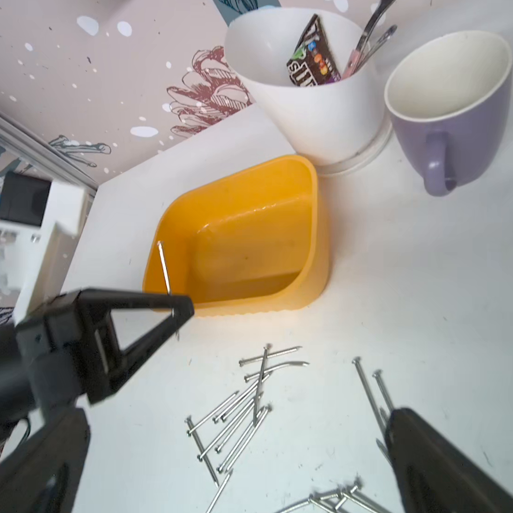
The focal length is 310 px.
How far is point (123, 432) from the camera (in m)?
0.41
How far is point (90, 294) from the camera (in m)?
0.19
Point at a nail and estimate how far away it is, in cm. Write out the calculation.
Pixel: (230, 397)
Opposite edges: (187, 434), (238, 391)
Apparent size = √((238 − 187)² + (434 − 391)²) = 67 px
Physical size ≈ 7.6 cm
Distance from the camera = focal length × physical size ÷ apparent size = 310 × 7.6 ÷ 67 = 35.2 cm
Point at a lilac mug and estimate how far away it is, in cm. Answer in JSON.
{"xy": [446, 94], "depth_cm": 28.4}
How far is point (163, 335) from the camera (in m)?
0.22
